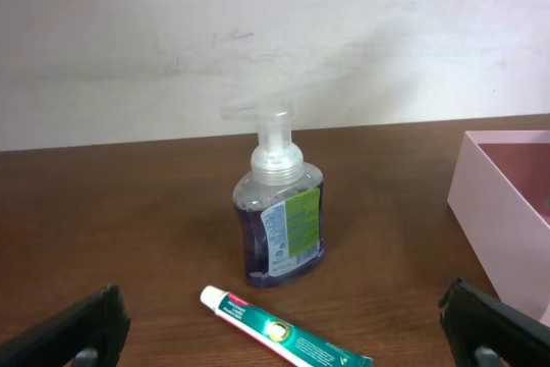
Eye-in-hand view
1. Measured from the gripper's fingertips, which is farther: the shallow white-walled box seen at (x=544, y=253) or the soap pump bottle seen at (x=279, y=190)?
the shallow white-walled box
2. Which horizontal direction in the frame should the gripper slide to line up with the toothpaste tube?
left
3. To get to the shallow white-walled box seen at (x=544, y=253), does the toothpaste tube need to travel up or down in the frame?
up
4. Is the gripper's fingertip position past the toothpaste tube after moving 0.05 metres forward? Return a boolean.
false
